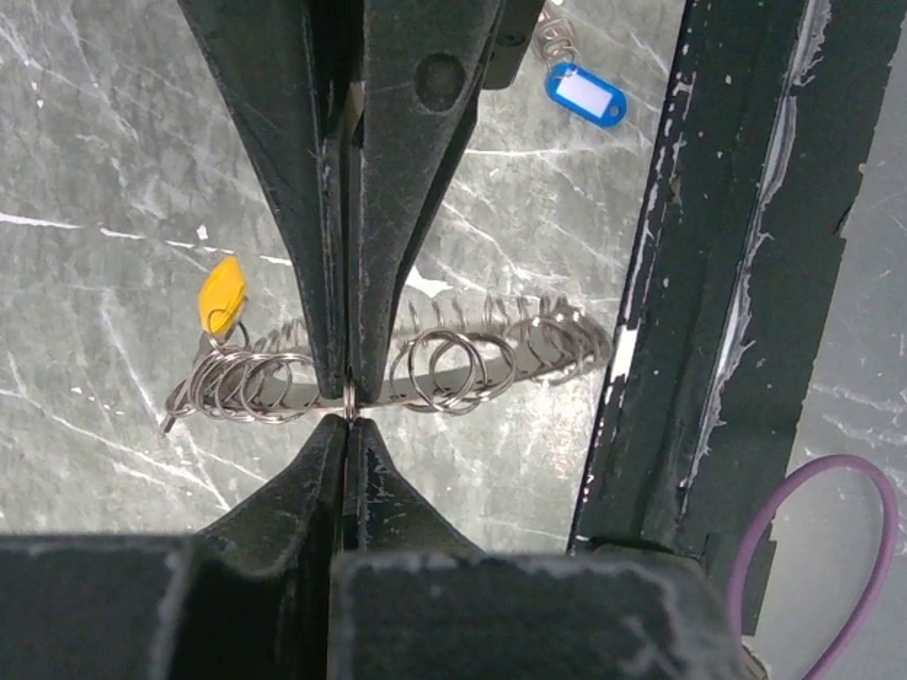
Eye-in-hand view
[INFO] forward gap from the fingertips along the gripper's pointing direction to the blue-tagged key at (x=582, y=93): 25.9cm
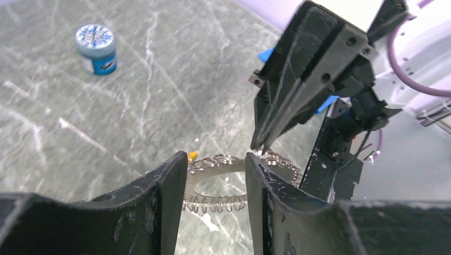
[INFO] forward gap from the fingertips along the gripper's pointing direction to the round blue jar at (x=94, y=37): 29.9cm
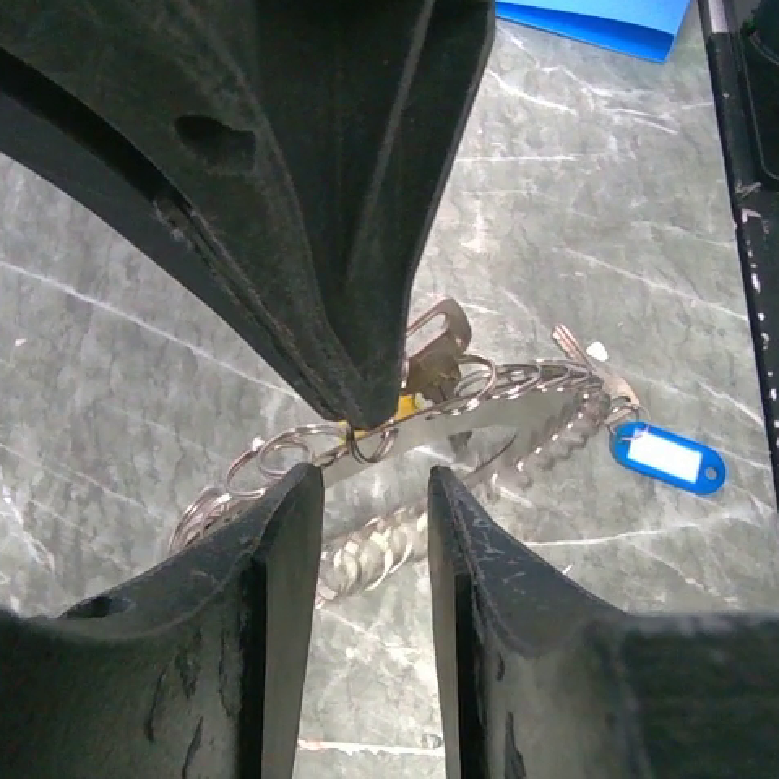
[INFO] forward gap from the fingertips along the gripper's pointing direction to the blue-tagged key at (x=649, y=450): 9.2cm
